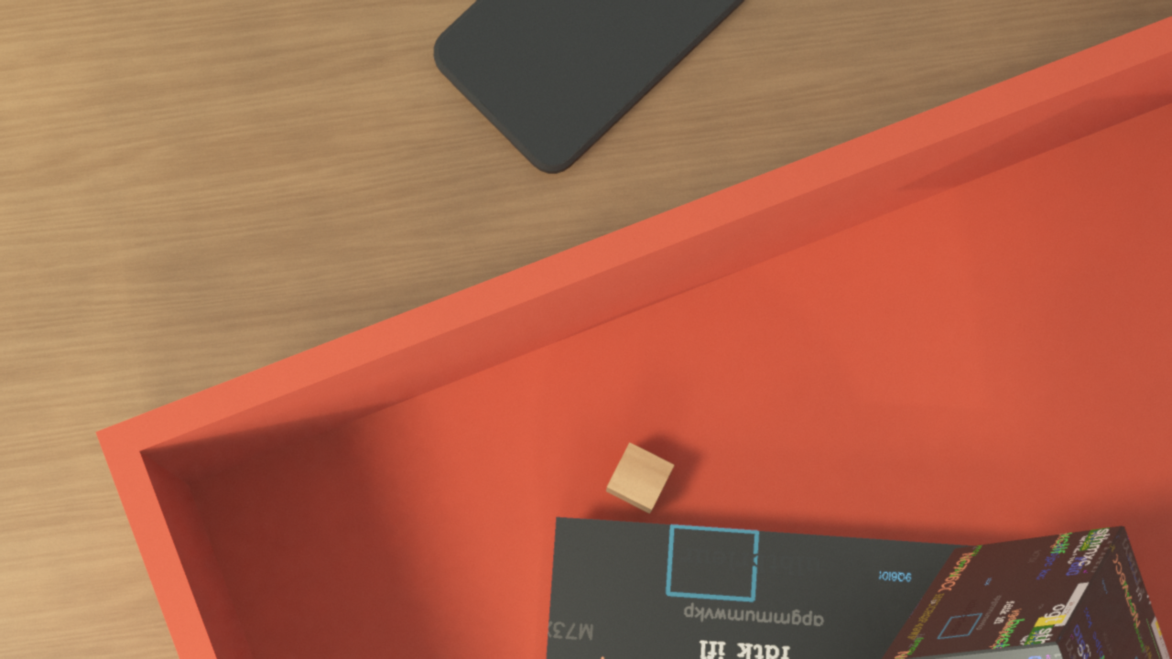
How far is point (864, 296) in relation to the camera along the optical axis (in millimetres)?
983

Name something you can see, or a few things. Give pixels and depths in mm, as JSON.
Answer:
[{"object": "cube", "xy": [639, 478], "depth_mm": 954}]

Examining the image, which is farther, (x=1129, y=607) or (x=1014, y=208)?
(x=1014, y=208)

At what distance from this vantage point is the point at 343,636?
962 mm

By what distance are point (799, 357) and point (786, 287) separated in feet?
0.086

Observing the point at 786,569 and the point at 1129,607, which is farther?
the point at 786,569

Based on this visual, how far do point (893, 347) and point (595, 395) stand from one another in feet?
0.362

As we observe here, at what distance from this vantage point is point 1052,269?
0.985 meters

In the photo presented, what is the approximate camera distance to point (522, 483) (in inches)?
38.24

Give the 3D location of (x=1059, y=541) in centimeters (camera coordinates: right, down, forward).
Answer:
(15.8, 7.1, 89.2)

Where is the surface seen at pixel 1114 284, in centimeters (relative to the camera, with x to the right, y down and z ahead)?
(19.4, -1.7, 98.5)

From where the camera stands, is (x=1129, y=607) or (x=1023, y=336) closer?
(x=1129, y=607)

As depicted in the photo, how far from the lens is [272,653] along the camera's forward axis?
96.1 cm

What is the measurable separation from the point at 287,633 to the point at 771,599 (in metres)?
0.174

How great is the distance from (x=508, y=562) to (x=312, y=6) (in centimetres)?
22.0

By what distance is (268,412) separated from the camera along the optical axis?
88.0cm

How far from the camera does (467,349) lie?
91.3cm

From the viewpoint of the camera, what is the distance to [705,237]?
878 mm
